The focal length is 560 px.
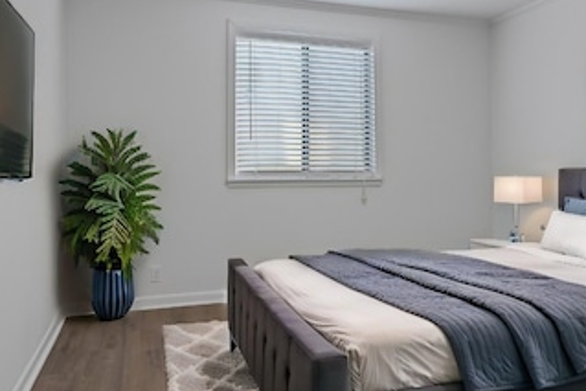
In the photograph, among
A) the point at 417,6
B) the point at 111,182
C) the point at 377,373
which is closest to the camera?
the point at 377,373

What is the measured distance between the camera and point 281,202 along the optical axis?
201 inches

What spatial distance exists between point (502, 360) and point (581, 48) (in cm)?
339

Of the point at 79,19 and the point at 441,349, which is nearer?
the point at 441,349

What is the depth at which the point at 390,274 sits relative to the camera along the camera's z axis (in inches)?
119

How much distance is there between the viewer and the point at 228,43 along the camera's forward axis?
493 centimetres

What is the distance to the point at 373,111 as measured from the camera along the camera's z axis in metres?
5.33

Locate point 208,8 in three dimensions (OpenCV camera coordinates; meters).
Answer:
(-0.71, -1.62, 4.89)

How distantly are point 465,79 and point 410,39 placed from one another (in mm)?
722

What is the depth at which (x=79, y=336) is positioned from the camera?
13.2ft

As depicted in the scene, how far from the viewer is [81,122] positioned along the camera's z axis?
15.3ft

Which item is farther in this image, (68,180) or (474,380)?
(68,180)

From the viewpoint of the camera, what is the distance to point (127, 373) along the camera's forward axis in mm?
3257

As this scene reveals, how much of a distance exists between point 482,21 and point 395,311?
4.33 meters

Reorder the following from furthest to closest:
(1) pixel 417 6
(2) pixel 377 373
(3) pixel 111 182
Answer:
(1) pixel 417 6
(3) pixel 111 182
(2) pixel 377 373

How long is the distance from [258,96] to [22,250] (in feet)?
8.34

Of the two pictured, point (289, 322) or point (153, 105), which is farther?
point (153, 105)

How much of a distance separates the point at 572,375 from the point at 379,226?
3.35 meters

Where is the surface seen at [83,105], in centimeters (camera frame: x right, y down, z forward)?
(-166, -73, 465)

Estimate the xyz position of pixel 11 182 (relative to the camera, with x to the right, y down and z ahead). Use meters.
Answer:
(-1.36, -0.06, 2.85)

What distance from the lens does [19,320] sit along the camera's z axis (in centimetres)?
295

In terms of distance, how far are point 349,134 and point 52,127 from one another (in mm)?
2572

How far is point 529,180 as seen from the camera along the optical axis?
4676 millimetres
